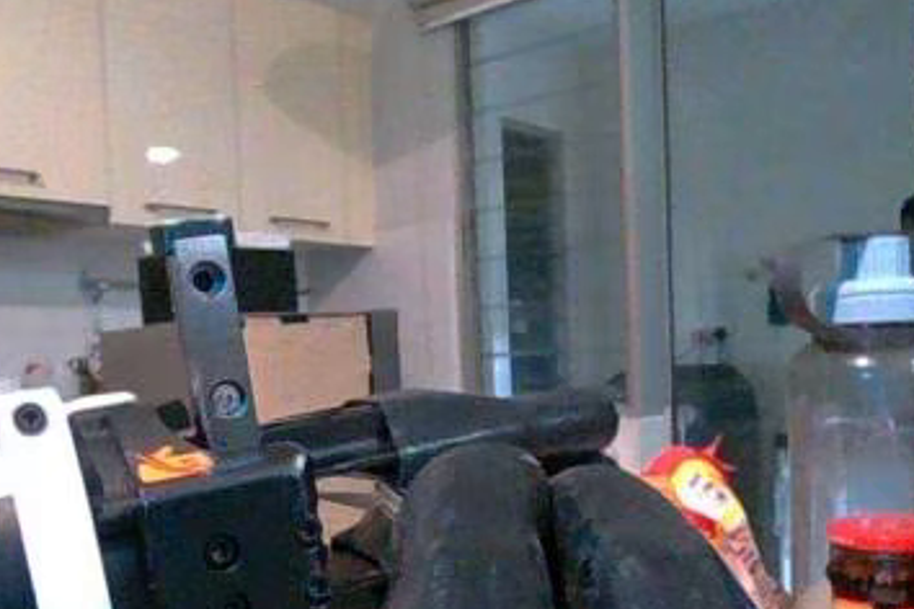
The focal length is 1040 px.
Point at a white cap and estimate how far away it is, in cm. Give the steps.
Pixel: (881, 295)
Endpoints: (886, 236), (886, 321)
Size in the image = 321 − 236 = 85 px
Physical size ≈ 4.7 cm
Distance from the camera = focal length × physical size / size in the image = 1040 × 4.7 / 85 = 57.5 cm
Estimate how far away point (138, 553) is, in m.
0.164
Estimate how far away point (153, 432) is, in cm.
17.9
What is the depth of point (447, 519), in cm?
7.8
